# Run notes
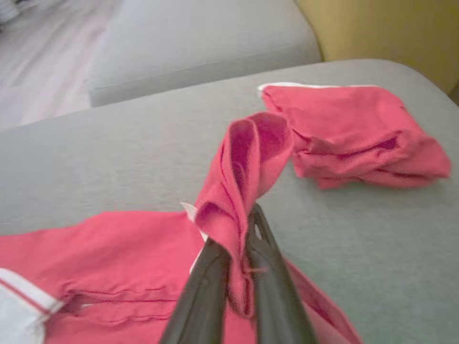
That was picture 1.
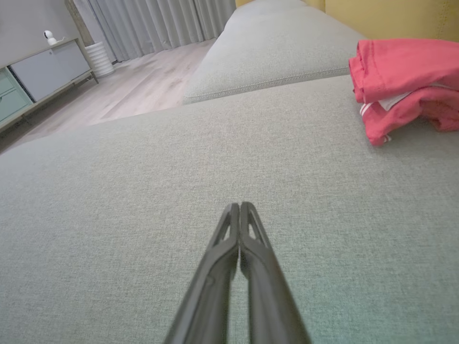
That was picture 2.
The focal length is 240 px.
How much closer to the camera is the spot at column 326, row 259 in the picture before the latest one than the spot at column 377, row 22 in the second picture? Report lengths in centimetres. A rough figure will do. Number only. 47
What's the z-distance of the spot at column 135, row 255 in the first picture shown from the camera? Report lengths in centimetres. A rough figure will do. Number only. 21
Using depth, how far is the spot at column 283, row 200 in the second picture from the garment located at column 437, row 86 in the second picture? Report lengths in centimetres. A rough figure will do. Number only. 17
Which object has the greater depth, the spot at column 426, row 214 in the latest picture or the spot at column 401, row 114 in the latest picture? spot at column 401, row 114 in the latest picture
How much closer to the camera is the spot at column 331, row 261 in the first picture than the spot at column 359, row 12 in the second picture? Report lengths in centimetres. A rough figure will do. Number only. 60
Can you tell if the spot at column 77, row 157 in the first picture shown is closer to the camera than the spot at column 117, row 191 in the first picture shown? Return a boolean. false
